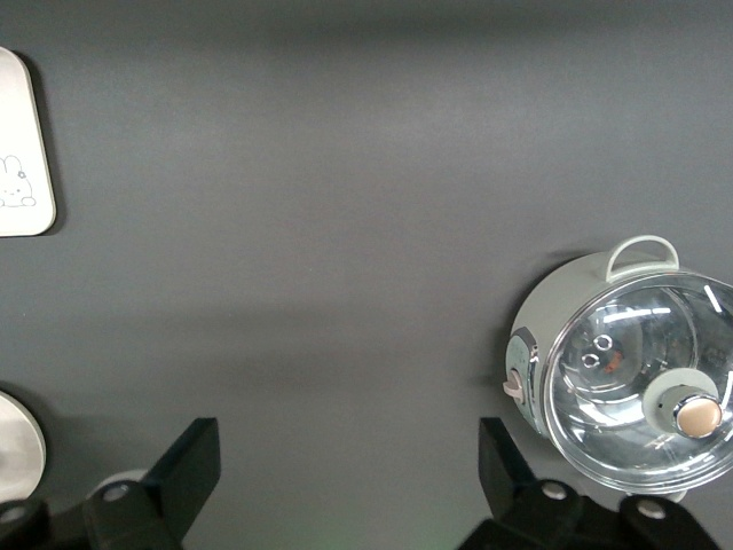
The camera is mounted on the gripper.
(1) Which one's further back, the spot at (604,331) or the spot at (515,433)?
A) the spot at (515,433) B) the spot at (604,331)
Solution: A
(2) distance from camera to the spot at (569,438)?
A) 9.3 inches B) 18.6 inches
Solution: B
(3) Please estimate how far the spot at (304,249) lies from the spot at (604,331).
A) 14.0 inches B) 26.7 inches
Solution: A
(4) Is the spot at (424,61) less than 42 inches out from the lens?
A) Yes B) No
Solution: A
